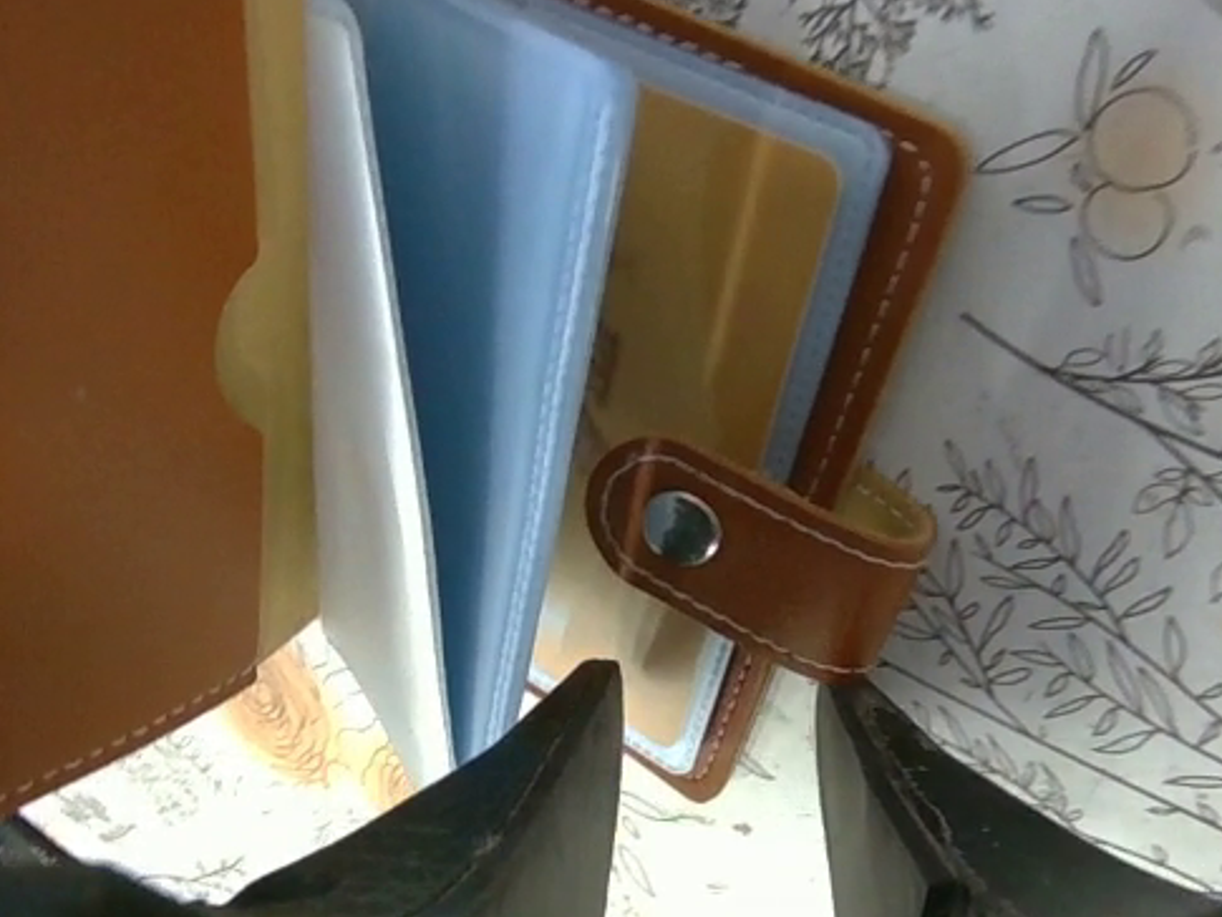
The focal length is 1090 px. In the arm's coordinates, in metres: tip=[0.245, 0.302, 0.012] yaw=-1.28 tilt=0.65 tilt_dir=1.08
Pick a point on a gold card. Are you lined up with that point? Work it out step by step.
Gold card: pixel (726, 197)
Going straight down, the gripper lands at: (730, 680)
Error right in the image: about 0.004 m
Error up in the image: about 0.066 m
Image right, in the arm's axes = (cos(yaw), sin(yaw)) = (cos(-1.28), sin(-1.28)) = (0.287, -0.958)
Image up, in the arm's axes = (-sin(yaw), cos(yaw)) = (0.958, 0.287)
Move = error right * image right + error up * image up = 0.004 * (0.287, -0.958) + 0.066 * (0.958, 0.287) = (0.064, 0.015) m
Goal = tip + move = (0.245, 0.302) + (0.064, 0.015) = (0.309, 0.317) m
Distance to move = sqrt(0.064^2 + 0.015^2) = 0.066 m
Lined up (within 0.02 m)? 0.066 >= 0.02, so no
